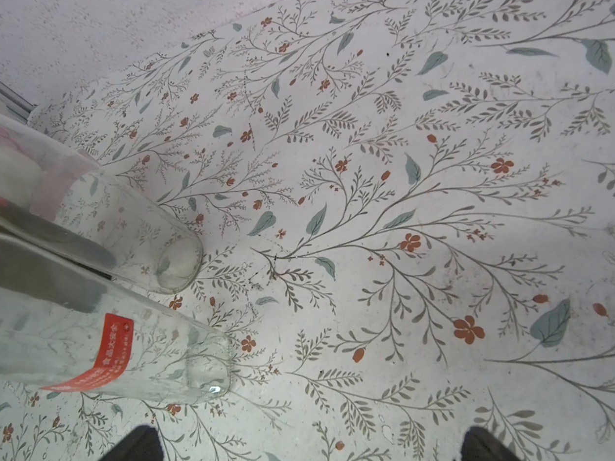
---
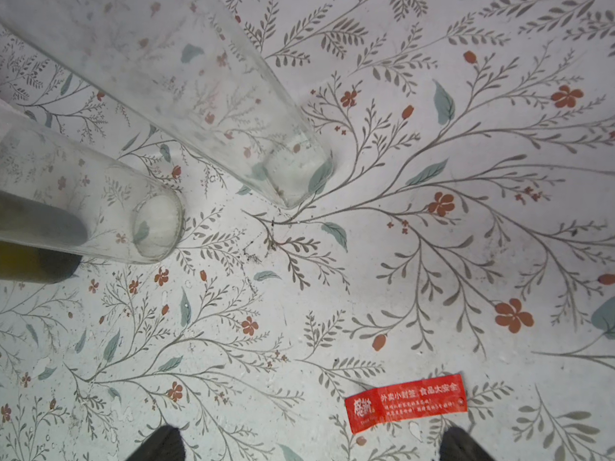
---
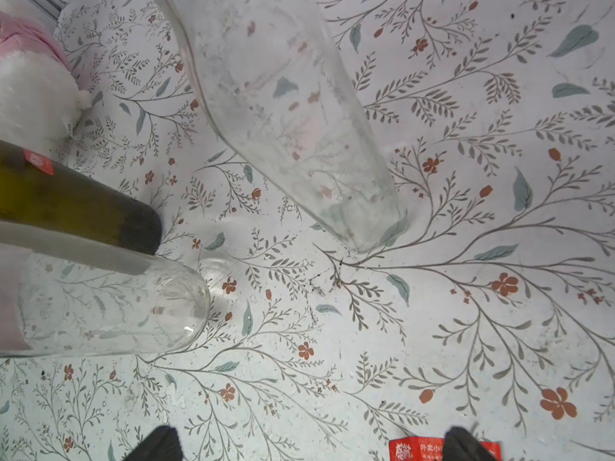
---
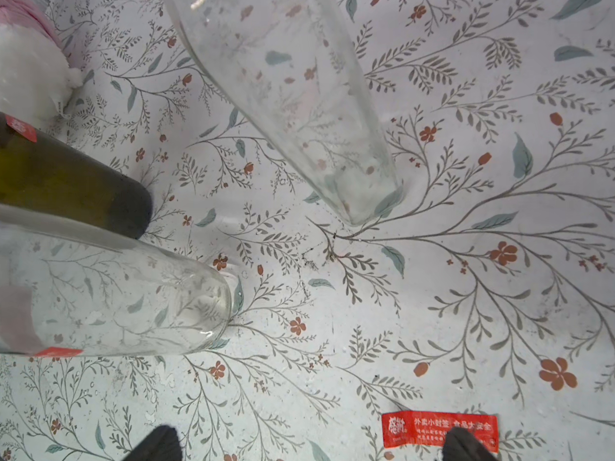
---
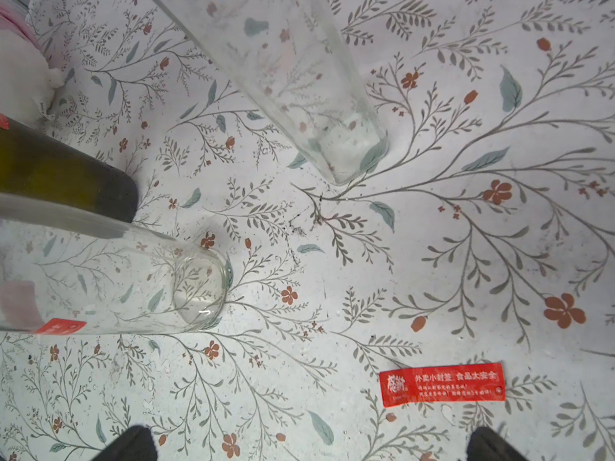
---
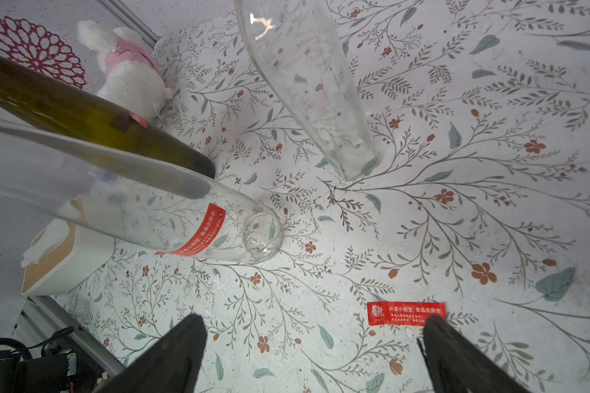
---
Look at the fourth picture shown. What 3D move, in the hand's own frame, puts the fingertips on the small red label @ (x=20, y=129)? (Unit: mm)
246 mm to the left, 57 mm up and 228 mm forward to reach the small red label @ (x=20, y=129).
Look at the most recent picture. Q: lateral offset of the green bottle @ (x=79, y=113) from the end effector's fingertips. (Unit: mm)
265 mm to the left to line up with the green bottle @ (x=79, y=113).
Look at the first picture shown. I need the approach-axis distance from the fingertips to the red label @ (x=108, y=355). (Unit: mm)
88 mm from the fingertips.
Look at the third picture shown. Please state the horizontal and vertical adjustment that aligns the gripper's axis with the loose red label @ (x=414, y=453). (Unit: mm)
Needs 75 mm to the right and 138 mm down to point at the loose red label @ (x=414, y=453).
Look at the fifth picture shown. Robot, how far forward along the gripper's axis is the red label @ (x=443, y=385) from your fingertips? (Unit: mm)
Something like 94 mm.
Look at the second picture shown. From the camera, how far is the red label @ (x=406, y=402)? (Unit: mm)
212 mm from the camera.
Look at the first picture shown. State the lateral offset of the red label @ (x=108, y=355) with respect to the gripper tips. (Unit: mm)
Just about 122 mm to the left.
